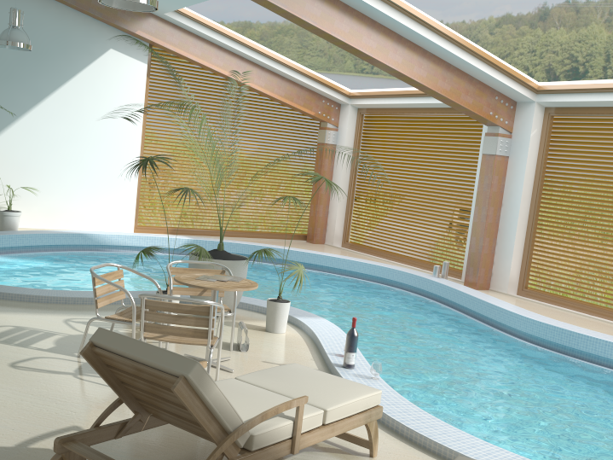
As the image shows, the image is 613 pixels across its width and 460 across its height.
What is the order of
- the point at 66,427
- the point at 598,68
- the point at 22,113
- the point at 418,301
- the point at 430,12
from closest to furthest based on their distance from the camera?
the point at 66,427 < the point at 418,301 < the point at 22,113 < the point at 598,68 < the point at 430,12

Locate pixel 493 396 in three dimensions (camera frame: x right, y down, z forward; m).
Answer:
(1.79, 1.60, 7.28)

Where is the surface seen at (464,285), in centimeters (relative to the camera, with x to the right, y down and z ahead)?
(262, 92, 1265)

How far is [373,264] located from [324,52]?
380 inches

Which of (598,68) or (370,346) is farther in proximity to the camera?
(598,68)

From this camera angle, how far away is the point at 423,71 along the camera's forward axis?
1122 cm

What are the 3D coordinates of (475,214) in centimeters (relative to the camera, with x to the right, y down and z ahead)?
(276, -25, 1253)

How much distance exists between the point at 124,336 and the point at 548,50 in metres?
17.9

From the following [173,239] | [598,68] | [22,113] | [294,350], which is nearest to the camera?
[294,350]

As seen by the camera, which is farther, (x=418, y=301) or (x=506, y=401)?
(x=418, y=301)

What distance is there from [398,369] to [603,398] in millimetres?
2043

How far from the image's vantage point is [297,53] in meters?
21.6

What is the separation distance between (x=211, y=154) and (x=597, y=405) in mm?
4548

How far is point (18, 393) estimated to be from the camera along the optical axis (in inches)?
199

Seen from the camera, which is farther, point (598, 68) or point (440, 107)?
point (598, 68)

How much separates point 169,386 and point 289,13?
7481 mm

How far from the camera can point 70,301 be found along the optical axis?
797cm

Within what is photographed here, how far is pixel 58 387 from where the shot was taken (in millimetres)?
5277

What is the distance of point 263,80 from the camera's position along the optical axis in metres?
15.4

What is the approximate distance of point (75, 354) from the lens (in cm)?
614

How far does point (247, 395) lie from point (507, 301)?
26.6 feet

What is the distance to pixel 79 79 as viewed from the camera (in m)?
13.8

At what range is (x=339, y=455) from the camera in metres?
4.66
